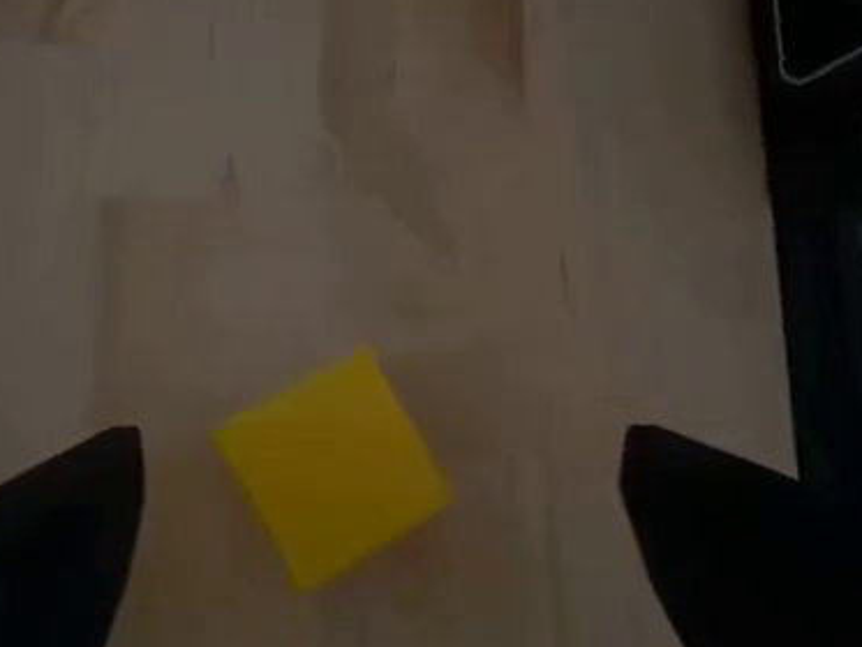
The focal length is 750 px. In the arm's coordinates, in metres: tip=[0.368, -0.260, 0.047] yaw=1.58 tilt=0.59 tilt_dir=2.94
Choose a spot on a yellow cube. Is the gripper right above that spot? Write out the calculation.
Yellow cube: pixel (333, 467)
Where the gripper would land: (366, 472)
Error right in the picture ~ -0.005 m
Error up in the picture ~ 0.000 m
Picture right, in the arm's axes = (cos(yaw), sin(yaw)) = (cos(1.58), sin(1.58)) = (-0.009, 1.000)
Picture up, in the arm's axes = (-sin(yaw), cos(yaw)) = (-1.000, -0.009)
Move = error right * picture right + error up * picture up = -0.005 * (-0.009, 1.000) + 0.000 * (-1.000, -0.009) = (0.000, -0.005) m
New position = tip + move = (0.368, -0.260) + (0.000, -0.005) = (0.368, -0.265) m
Distance to move = sqrt(0.000**2 + (-0.005)**2) = 0.005 m
Lined up (within 0.02 m)? 0.005 < 0.02, so yes
